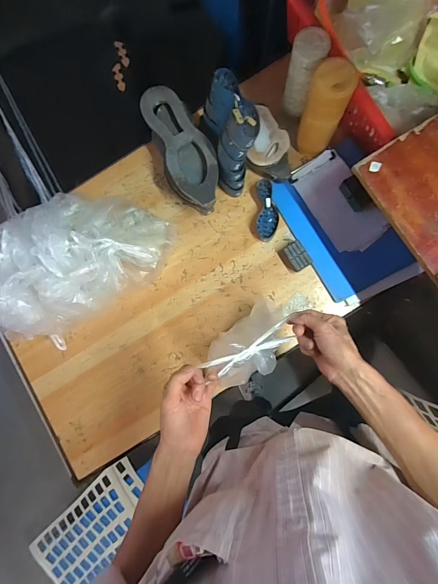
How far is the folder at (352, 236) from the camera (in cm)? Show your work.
Opposite edges: (303, 164), (378, 287)
Real size ≈ 32.3 cm
Size in the image = sqrt((378 - 303)^2 + (287 - 164)^2) = 144 px
Focal length ≈ 310 px
Depth = focal length * real size / size in the image = 310 * 32.3 / 144 = 69.5 cm
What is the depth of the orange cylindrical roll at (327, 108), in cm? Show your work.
Opposite edges: (345, 58), (300, 153)
Real size ≈ 21.3 cm
Size in the image = sqrt((345 - 300)^2 + (153 - 58)^2) = 105 px
Depth = focal length * real size / size in the image = 310 * 21.3 / 105 = 62.9 cm
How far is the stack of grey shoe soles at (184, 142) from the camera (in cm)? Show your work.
Opposite edges: (160, 85), (209, 213)
Real size ≈ 31.1 cm
Size in the image = sqrt((209 - 160)^2 + (213 - 85)^2) = 137 px
Depth = focal length * real size / size in the image = 310 * 31.1 / 137 = 70.4 cm
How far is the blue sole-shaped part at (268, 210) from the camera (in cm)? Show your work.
Opposite edges: (268, 179), (266, 241)
Real size ≈ 14.3 cm
Size in the image = sqrt((268 - 266)^2 + (241 - 179)^2) = 62 px
Depth = focal length * real size / size in the image = 310 * 14.3 / 62 = 71.5 cm
